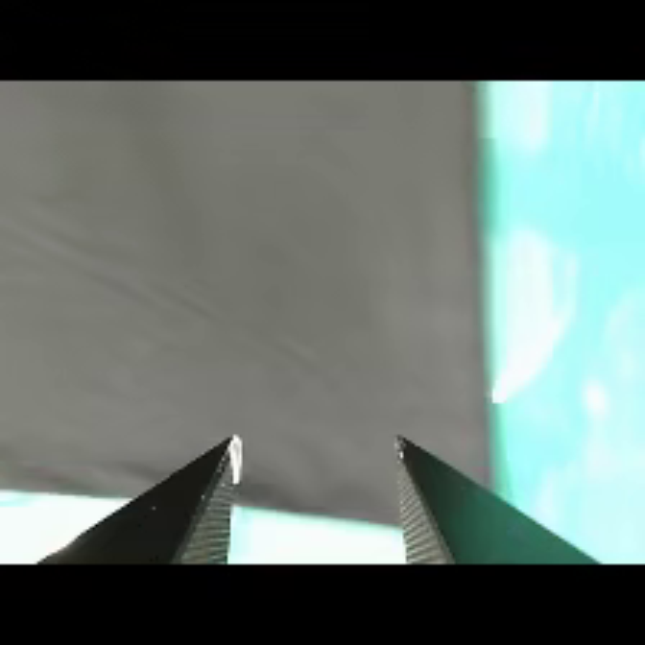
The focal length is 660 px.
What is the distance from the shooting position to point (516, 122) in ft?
0.793

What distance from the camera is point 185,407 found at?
1.123 ft

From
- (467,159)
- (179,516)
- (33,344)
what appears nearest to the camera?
(179,516)

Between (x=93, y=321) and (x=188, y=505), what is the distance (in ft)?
0.758

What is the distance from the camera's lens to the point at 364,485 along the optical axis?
33.0cm

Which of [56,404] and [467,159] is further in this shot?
[56,404]

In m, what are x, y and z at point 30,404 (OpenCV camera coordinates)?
(-0.143, 0.027, 0.379)

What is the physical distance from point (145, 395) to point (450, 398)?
156 millimetres

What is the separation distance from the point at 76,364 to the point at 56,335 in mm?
18

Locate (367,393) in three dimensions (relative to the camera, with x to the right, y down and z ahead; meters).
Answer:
(0.041, 0.016, 0.307)

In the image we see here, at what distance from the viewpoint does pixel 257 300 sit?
30.0 centimetres

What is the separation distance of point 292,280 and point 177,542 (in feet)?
0.621

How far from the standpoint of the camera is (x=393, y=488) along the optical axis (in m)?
0.326

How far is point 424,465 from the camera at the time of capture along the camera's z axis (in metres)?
0.154

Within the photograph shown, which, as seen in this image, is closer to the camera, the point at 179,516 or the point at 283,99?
the point at 179,516

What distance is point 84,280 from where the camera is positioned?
0.328 metres

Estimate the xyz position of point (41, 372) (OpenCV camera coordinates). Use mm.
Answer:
(-132, 8, 366)

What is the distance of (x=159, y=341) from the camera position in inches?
12.93

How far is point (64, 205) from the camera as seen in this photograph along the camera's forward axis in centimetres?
31.3

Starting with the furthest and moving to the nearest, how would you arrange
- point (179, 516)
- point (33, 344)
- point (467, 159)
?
point (33, 344) → point (467, 159) → point (179, 516)

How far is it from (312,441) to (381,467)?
3.6 cm

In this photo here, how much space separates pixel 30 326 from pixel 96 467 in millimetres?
91
